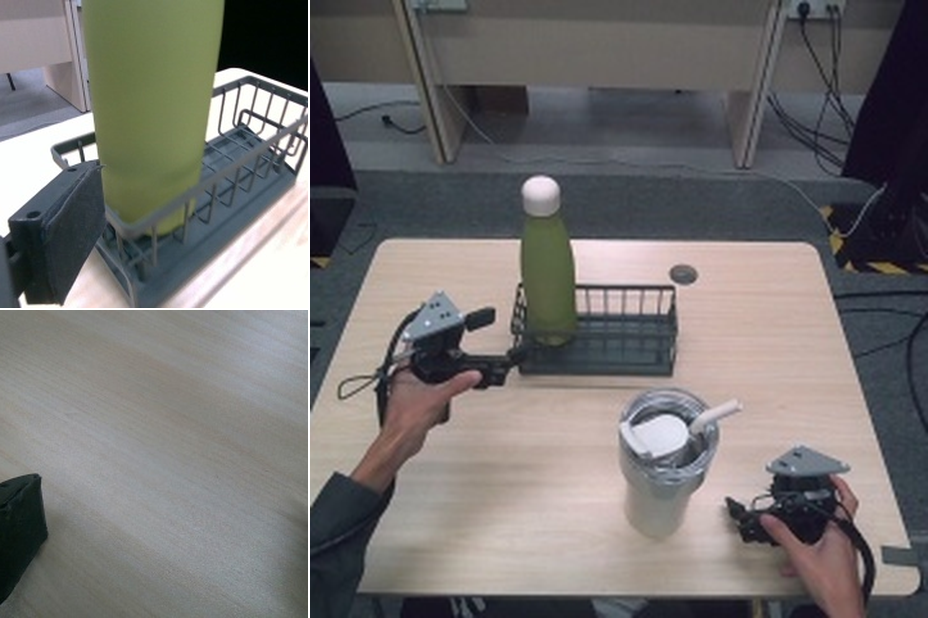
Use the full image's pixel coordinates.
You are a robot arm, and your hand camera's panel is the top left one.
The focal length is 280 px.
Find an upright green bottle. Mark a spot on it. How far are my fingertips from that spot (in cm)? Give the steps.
Where the fingertips would meet: at (212, 172), depth ~ 11.4 cm
Upright green bottle: at (152, 109), depth ~ 13.7 cm
Ahead = object depth - fingertip depth = 13.7 - 11.4 = 2.3 cm
Right of the fingertips ~ -2.8 cm
Down from the fingertips ~ -2.9 cm
Total distance = sqrt(ahead**2 + right**2 + down**2) = sqrt(2.3**2 + (-2.8)**2 + (-2.9)**2) = 4.6 cm
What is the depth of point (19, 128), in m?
1.587
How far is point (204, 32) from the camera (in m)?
0.126
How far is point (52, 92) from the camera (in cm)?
198.0
